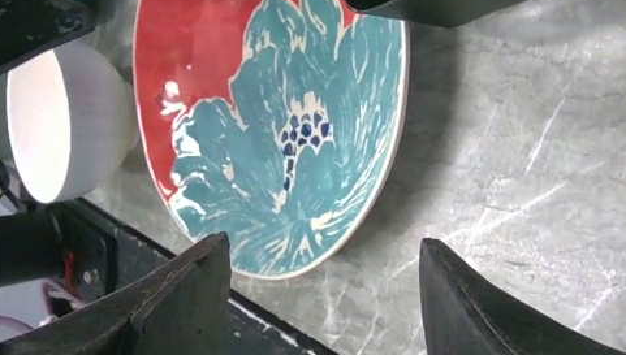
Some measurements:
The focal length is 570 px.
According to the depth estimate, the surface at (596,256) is 20 centimeters from the camera.
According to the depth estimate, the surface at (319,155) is 28 centimeters from the camera.
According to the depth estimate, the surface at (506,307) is 9 centimeters from the camera.
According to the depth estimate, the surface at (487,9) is 19 centimeters from the camera.
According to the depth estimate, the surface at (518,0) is 19 centimeters from the camera.
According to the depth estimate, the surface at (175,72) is 36 centimeters from the camera.
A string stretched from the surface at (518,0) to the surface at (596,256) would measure 10 centimeters.
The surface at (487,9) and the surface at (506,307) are 13 centimeters apart.
